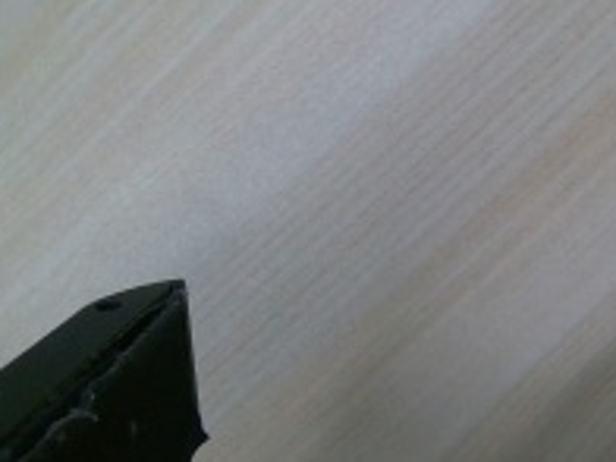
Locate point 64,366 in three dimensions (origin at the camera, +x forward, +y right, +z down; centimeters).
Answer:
(7.4, -2.4, 1.4)

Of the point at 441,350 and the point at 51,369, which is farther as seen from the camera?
the point at 441,350

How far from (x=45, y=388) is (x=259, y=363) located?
0.063m

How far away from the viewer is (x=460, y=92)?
132mm

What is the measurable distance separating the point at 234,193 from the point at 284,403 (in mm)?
42

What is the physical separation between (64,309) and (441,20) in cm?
9.3

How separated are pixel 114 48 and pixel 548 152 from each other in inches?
3.54

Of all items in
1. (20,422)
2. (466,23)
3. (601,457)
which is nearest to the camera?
(20,422)

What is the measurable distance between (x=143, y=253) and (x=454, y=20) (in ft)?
0.250

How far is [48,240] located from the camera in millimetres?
145

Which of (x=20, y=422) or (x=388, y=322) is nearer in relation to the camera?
(x=20, y=422)

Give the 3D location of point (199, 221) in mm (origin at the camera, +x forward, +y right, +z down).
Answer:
(139, -20, -2)

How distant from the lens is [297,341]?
0.130 m

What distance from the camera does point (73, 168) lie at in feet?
0.481

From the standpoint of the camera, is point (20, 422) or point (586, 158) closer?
point (20, 422)

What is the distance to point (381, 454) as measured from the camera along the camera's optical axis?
12.2cm

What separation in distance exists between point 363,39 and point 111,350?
8.5cm

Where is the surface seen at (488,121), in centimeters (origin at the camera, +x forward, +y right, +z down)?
(12.9, 3.5, -2.1)

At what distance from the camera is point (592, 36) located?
12.8cm

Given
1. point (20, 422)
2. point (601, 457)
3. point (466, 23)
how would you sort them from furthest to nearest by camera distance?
point (466, 23)
point (601, 457)
point (20, 422)

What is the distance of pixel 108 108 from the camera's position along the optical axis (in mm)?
148

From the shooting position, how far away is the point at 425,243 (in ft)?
0.420

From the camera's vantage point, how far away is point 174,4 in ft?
0.489
